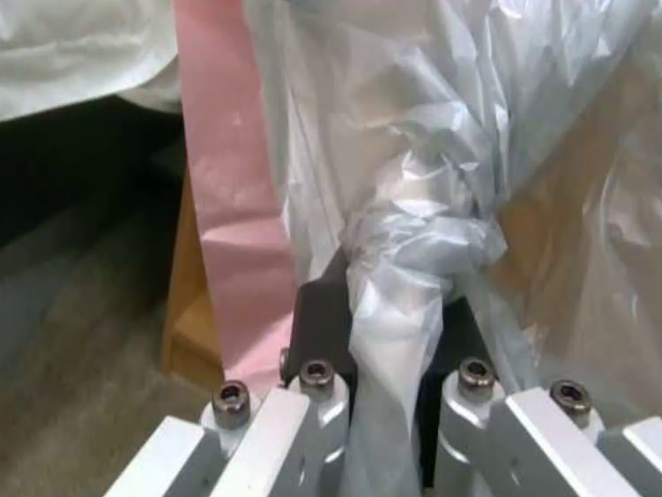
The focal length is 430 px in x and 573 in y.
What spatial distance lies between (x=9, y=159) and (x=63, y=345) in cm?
27.8

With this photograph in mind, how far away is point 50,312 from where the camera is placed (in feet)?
1.998

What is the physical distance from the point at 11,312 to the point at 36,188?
17.4cm

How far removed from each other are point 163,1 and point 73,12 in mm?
66

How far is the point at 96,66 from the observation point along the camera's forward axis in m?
0.308

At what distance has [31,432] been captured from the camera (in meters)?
0.488

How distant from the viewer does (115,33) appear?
12.04 inches

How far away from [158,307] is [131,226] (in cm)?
16.1

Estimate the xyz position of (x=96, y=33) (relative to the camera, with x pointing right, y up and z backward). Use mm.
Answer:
(-159, 109, -295)

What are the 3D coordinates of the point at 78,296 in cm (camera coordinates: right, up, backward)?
(-38.0, -5.4, -64.4)

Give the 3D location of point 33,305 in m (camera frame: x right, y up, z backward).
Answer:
(-0.394, -0.057, -0.567)

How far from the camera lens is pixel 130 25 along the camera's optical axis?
12.25 inches

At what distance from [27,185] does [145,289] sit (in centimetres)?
31.2

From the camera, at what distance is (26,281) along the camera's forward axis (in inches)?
20.97

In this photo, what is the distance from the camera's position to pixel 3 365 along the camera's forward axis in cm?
52.3

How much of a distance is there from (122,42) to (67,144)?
0.166 m

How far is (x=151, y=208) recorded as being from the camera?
821 millimetres

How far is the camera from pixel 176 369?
615mm
